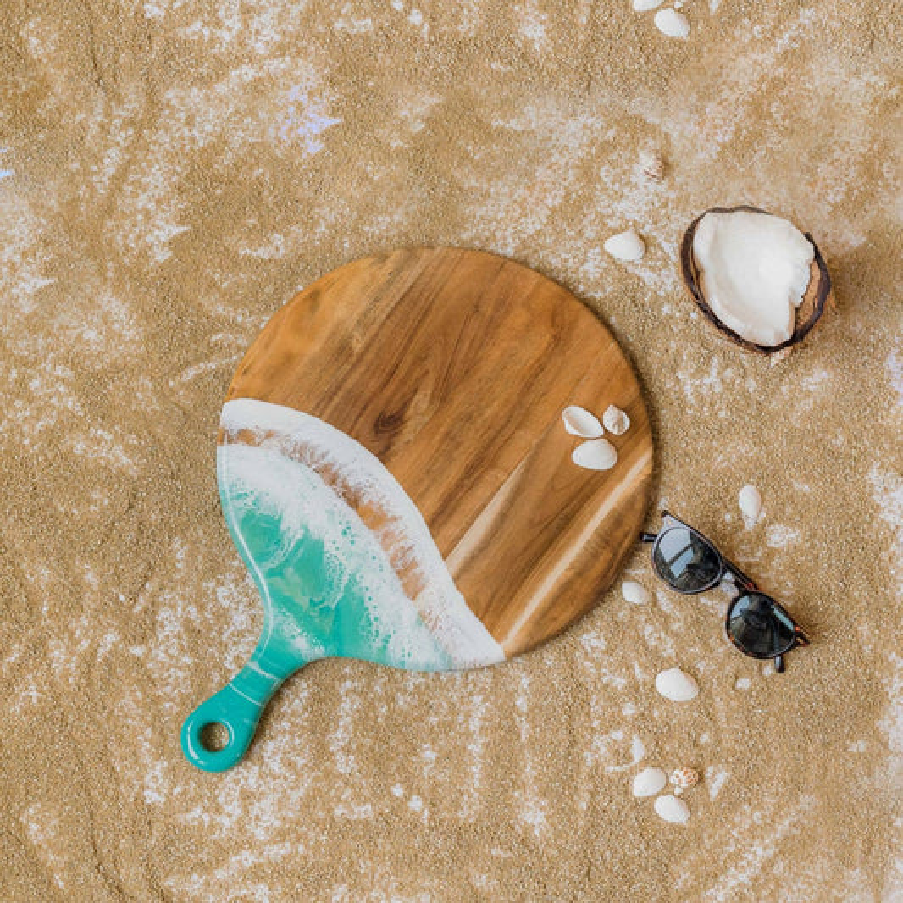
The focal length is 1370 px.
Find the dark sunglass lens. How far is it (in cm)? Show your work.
Location: (686, 561)
Edges: (659, 537), (712, 583)
Span in the image = sqrt((712 - 659)**2 + (583 - 537)**2) = 70 px
Actual span ~ 5.3 cm
Depth = focal length * actual span / span in the image = 1370 * 5.3 / 70 = 103.7 cm
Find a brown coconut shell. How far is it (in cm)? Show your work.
Location: (802, 312)
Edges: (681, 256), (820, 315)
Span in the image = sqrt((820 - 681)**2 + (315 - 256)**2) = 151 px
Actual span ~ 11.3 cm
Depth = focal length * actual span / span in the image = 1370 * 11.3 / 151 = 102.5 cm
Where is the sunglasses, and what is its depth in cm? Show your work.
Location: (710, 571)
Edges: (659, 532), (790, 649)
Span in the image = sqrt((790 - 659)**2 + (649 - 532)**2) = 176 px
Actual span ~ 13.4 cm
Depth = focal length * actual span / span in the image = 1370 * 13.4 / 176 = 104.3 cm
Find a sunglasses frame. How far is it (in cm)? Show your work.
Location: (719, 580)
Edges: (661, 529), (795, 648)
Span in the image = sqrt((795 - 661)**2 + (648 - 529)**2) = 179 px
Actual span ~ 13.7 cm
Depth = focal length * actual span / span in the image = 1370 * 13.7 / 179 = 104.9 cm
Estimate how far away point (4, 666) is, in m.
1.09
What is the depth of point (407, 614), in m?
1.04
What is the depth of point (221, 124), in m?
1.10
